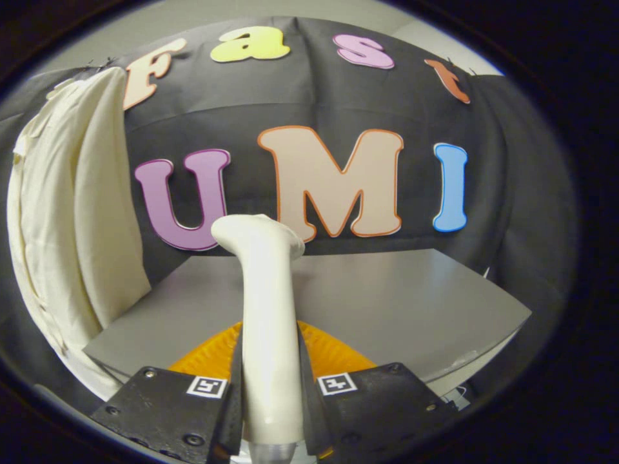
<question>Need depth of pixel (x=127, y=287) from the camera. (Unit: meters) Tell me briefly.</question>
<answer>0.183 meters.</answer>
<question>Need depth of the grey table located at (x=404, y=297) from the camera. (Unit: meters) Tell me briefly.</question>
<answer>0.236 meters.</answer>
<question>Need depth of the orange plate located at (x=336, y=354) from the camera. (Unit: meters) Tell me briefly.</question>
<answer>0.095 meters.</answer>
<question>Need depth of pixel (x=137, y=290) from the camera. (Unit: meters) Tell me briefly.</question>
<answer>0.201 meters.</answer>
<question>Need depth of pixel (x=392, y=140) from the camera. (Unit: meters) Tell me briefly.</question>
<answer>0.464 meters.</answer>
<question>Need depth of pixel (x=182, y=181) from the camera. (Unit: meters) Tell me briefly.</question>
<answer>0.456 meters.</answer>
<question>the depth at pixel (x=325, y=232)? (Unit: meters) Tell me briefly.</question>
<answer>0.513 meters from the camera.</answer>
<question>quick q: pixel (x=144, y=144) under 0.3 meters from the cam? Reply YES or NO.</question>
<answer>NO</answer>
